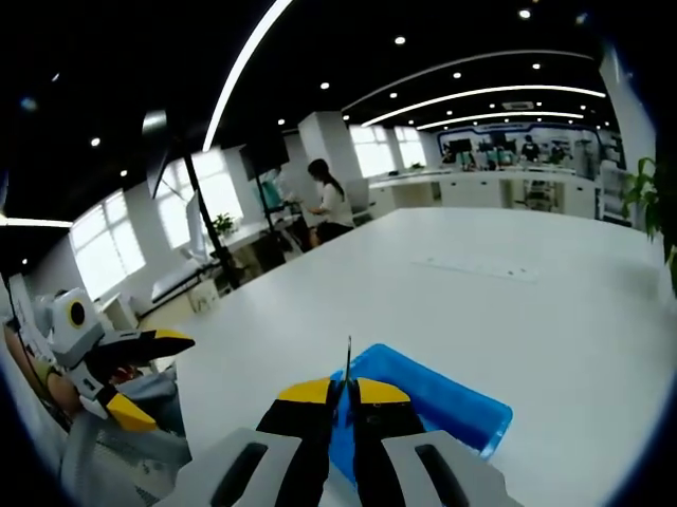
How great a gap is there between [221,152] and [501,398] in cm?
483.5

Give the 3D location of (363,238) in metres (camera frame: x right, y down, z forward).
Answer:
(0.080, -0.120, 0.818)

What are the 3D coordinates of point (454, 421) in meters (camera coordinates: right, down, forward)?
(0.108, 0.146, 0.158)

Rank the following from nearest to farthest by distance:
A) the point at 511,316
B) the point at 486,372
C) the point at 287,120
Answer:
the point at 486,372 < the point at 511,316 < the point at 287,120

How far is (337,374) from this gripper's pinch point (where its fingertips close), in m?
0.099

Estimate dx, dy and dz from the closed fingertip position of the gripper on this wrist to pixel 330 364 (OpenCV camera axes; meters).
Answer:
(-0.020, 0.071, 0.169)

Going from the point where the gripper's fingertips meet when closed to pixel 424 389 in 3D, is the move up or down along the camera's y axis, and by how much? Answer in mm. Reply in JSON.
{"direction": "down", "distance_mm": 56}

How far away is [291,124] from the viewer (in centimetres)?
381.7

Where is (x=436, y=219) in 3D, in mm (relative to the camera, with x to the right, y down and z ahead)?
(378, -206, 820)

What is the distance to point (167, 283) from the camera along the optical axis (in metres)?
0.617

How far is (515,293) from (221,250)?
930 millimetres

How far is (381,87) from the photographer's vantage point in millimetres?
2926

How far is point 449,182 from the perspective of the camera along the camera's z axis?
2307 millimetres

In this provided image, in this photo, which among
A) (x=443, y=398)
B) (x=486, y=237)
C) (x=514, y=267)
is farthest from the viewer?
(x=486, y=237)

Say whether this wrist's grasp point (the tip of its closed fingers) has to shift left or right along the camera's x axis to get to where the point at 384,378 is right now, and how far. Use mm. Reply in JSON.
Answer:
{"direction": "right", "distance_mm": 46}

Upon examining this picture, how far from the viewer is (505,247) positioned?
453 mm

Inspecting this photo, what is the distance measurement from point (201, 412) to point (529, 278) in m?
0.611

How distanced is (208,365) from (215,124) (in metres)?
3.468

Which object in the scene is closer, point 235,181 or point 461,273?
point 461,273

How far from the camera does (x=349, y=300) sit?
0.443 metres

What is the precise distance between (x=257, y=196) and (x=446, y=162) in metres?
4.967

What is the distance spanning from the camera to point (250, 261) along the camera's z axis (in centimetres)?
272.7

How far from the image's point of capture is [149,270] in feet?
9.658

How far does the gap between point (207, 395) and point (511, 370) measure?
0.431 m

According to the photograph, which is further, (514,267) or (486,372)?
(514,267)

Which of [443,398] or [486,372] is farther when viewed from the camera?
[486,372]

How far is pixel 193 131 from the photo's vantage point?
2.514 m
